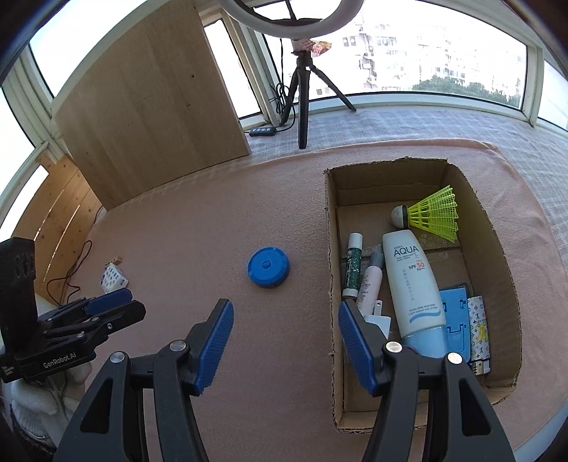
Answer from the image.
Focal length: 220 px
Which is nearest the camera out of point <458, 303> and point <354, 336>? Point <354, 336>.
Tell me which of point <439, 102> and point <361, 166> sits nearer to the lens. Point <361, 166>.
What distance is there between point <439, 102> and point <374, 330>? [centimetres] 62.2 centimeters.
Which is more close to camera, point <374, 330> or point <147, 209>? Point <374, 330>.
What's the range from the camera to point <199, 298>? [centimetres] 27.3 centimeters.
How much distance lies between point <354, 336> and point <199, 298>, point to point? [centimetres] 23.8 centimeters.
